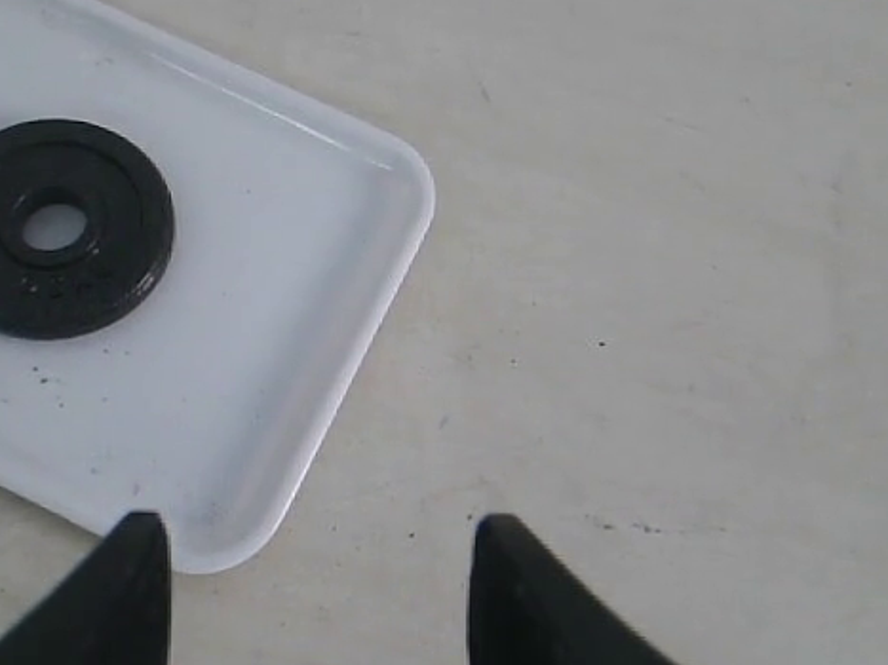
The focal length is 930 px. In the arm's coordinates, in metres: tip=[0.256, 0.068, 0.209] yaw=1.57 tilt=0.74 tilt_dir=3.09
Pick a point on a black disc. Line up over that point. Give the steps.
Black disc: at (27, 291)
Spot straight below the gripper: (296, 658)
Gap right in the image ≈ -0.103 m
Gap up in the image ≈ 0.126 m
Image right, in the arm's axes = (cos(yaw), sin(yaw)) = (cos(1.57), sin(1.57)) = (0.001, 1.000)
Image up, in the arm's axes = (-sin(yaw), cos(yaw)) = (-1.000, 0.001)
Move = gap right × image right + gap up × image up = -0.103 × (0.001, 1.000) + 0.126 × (-1.000, 0.001) = (-0.126, -0.103) m
Target = tip + move = (0.256, 0.068) + (-0.126, -0.103) = (0.130, -0.035) m
Length of the move = √((-0.126)² + (-0.103)²) = 0.163 m
Lined up already (within 0.02 m)? 0.163 ≥ 0.02, so no
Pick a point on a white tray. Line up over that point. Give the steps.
White tray: at (187, 413)
Spot straight below the gripper: (296, 658)
Gap right in the image ≈ -0.043 m
Gap up in the image ≈ 0.084 m
Image right, in the arm's axes = (cos(yaw), sin(yaw)) = (cos(1.57), sin(1.57)) = (0.001, 1.000)
Image up, in the arm's axes = (-sin(yaw), cos(yaw)) = (-1.000, 0.001)
Move = gap right × image right + gap up × image up = -0.043 × (0.001, 1.000) + 0.084 × (-1.000, 0.001) = (-0.084, -0.043) m
Target = tip + move = (0.256, 0.068) + (-0.084, -0.043) = (0.172, 0.025) m
Length of the move = √((-0.084)² + (-0.043)²) = 0.094 m
Lined up already (within 0.02 m)? 0.094 ≥ 0.02, so no
